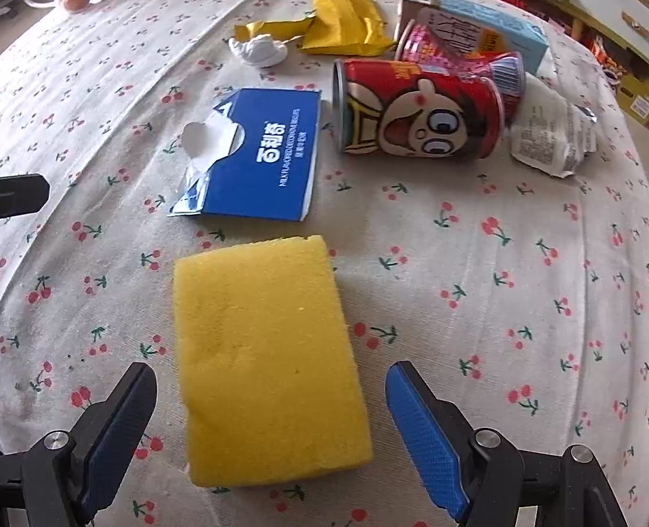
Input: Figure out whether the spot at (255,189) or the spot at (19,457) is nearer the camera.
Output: the spot at (19,457)
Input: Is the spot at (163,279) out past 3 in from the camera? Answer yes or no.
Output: yes
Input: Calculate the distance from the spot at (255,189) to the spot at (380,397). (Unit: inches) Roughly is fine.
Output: 4 in
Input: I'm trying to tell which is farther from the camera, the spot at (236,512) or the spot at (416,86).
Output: the spot at (416,86)
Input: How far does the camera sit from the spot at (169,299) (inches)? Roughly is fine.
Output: 6 in
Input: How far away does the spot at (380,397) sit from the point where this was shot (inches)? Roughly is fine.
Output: 5 in
